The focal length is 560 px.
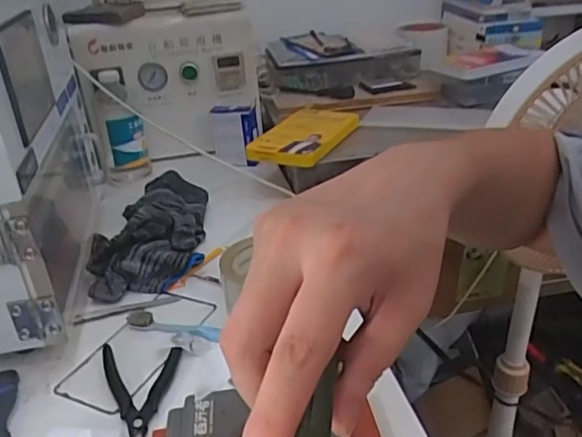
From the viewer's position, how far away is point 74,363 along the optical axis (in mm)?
514

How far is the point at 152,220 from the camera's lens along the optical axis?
0.660 metres

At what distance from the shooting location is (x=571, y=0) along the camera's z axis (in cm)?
109.9

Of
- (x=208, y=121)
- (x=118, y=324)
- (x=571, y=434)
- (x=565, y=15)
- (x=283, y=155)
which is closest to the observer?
(x=118, y=324)

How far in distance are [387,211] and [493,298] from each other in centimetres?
72.7

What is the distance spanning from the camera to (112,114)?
860mm

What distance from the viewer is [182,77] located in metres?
0.888

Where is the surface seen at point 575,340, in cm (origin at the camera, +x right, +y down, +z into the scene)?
(66.2, 28.3, 130.2)

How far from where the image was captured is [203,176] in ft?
2.625

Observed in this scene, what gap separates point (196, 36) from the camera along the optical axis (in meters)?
0.871

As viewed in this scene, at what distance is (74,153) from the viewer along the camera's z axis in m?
0.748

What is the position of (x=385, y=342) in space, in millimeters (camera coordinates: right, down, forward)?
(40, 52, 236)

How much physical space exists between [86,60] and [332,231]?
821 mm

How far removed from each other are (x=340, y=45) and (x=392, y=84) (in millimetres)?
116

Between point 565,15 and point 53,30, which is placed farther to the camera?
point 565,15

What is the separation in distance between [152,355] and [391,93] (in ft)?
2.076

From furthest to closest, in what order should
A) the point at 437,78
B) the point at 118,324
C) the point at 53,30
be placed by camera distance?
the point at 437,78
the point at 53,30
the point at 118,324

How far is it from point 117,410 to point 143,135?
0.498 metres

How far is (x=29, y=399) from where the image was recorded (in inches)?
18.90

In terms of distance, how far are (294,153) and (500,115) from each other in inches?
10.77

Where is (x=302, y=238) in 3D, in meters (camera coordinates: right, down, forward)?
(0.005, 0.008, 0.221)

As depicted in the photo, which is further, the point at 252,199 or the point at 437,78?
the point at 437,78

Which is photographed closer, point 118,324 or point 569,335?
point 118,324
